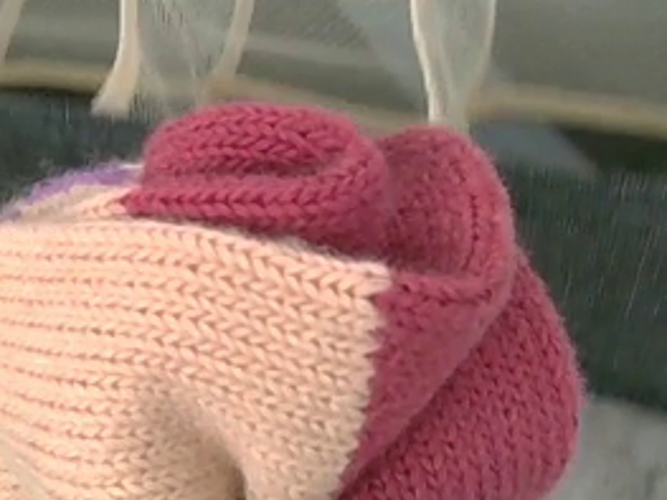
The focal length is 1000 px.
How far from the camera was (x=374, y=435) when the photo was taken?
79 millimetres

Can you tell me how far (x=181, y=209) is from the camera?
0.078 m

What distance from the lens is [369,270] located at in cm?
7.4

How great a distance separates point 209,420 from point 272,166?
2.1cm

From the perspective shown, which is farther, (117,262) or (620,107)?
(620,107)

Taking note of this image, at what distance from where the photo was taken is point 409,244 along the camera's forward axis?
3.35 inches

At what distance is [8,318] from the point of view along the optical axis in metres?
0.082

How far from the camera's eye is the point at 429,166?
0.293ft

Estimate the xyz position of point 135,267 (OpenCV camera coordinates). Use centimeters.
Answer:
(-1.5, 0.1, 7.5)

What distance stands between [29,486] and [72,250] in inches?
0.91

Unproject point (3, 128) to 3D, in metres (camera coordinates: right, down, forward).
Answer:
(-0.070, -0.026, 0.203)

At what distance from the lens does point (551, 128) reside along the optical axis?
272 millimetres

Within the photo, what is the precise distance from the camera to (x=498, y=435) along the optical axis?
87 millimetres

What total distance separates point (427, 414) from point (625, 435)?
180 mm

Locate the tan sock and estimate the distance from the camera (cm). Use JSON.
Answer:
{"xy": [145, 394], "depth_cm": 7.6}

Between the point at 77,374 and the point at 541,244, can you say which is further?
the point at 541,244

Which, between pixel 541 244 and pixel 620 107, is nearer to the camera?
pixel 541 244

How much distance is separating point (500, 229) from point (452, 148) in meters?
0.010
